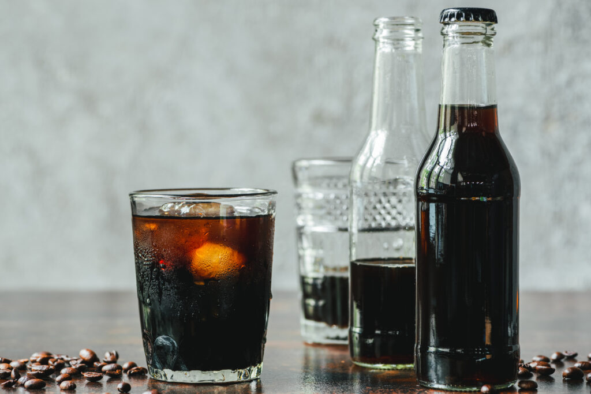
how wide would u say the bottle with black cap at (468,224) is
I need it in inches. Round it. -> 2 in
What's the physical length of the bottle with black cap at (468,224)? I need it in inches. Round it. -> 8 in
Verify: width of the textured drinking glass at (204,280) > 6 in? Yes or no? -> No
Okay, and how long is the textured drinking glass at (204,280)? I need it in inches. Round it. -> 4 in
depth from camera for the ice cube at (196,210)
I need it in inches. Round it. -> 26 in
